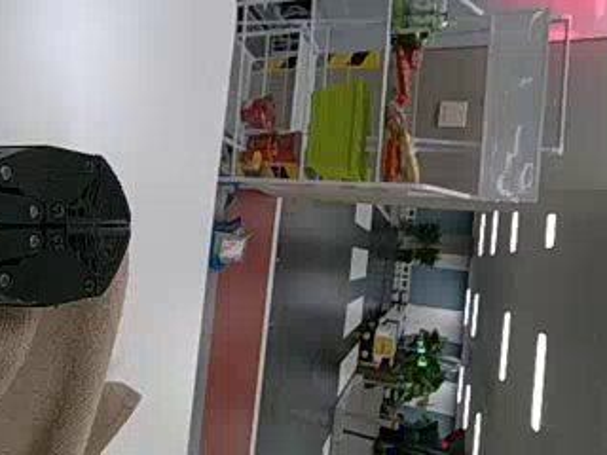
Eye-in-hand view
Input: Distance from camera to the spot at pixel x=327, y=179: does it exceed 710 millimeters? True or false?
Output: true
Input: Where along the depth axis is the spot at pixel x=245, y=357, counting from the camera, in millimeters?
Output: About 2879 millimeters from the camera.
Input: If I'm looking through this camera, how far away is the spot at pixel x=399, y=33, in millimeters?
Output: Approximately 1483 millimeters.
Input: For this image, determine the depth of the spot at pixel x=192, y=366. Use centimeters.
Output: Looks like 56.2 centimeters.
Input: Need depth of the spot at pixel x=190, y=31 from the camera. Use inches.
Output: Close to 19.3 inches.
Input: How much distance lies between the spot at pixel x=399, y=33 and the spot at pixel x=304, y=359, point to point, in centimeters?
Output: Just about 361.9 centimeters.
